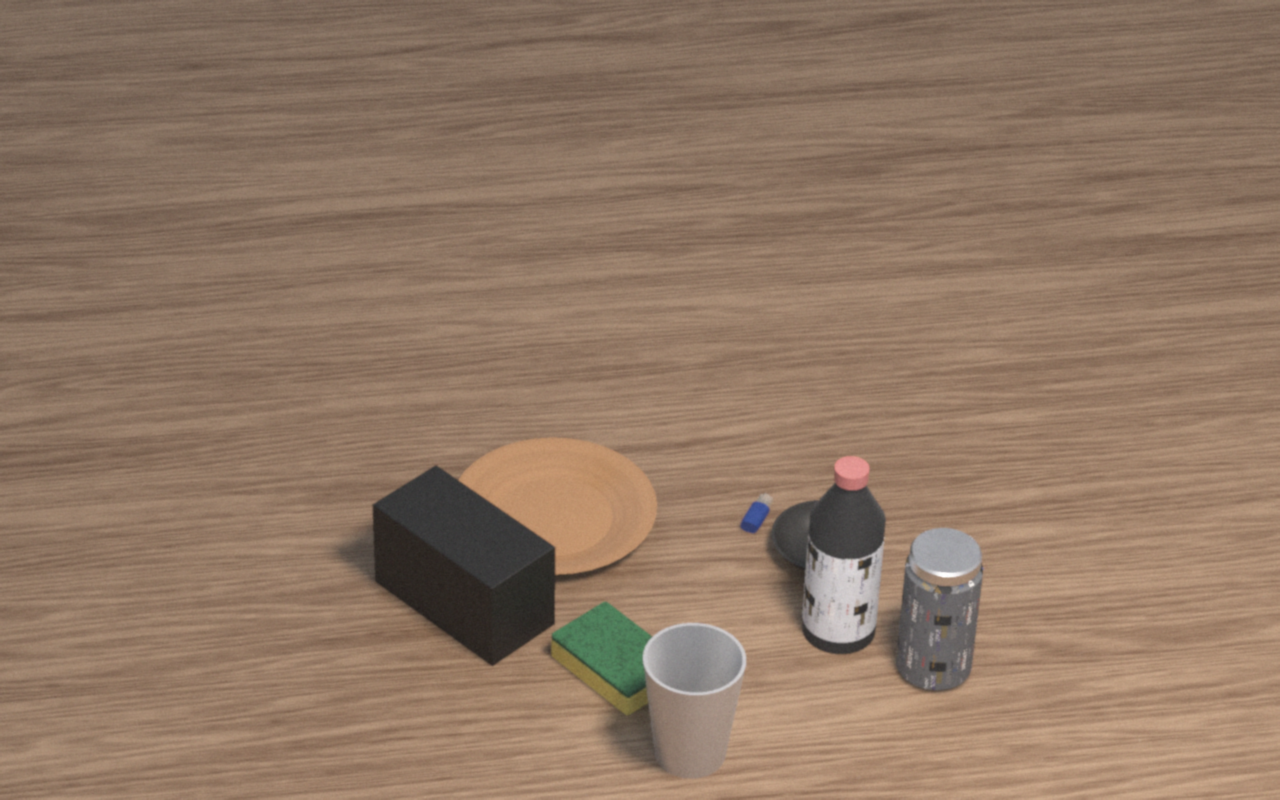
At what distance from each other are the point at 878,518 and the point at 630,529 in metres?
0.282

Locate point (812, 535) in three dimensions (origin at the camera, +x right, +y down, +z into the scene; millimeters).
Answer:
(151, 119, 2938)

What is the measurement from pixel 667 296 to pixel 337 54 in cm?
56.1

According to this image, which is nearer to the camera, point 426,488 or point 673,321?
point 426,488

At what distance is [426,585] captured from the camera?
9.830 ft

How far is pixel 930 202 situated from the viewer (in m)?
3.531

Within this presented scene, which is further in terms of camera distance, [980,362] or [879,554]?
[980,362]

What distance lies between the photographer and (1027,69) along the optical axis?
372.8 cm

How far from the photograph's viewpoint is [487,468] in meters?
3.163

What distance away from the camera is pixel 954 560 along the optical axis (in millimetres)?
2891

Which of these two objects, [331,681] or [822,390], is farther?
[822,390]

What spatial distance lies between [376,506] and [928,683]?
0.516m

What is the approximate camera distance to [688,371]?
3.305 meters

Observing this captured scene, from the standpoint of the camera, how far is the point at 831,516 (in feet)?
9.566

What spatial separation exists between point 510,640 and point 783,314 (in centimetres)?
56.3

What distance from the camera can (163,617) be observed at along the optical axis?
9.903 feet

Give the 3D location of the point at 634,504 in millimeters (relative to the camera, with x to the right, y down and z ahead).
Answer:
(-5, 98, 3132)
